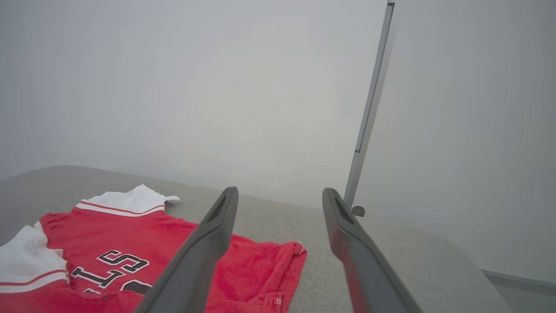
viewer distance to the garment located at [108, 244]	0.30 m
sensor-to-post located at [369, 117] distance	0.58 m
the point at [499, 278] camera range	0.70 m
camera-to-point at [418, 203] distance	0.68 m
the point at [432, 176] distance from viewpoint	0.64 m
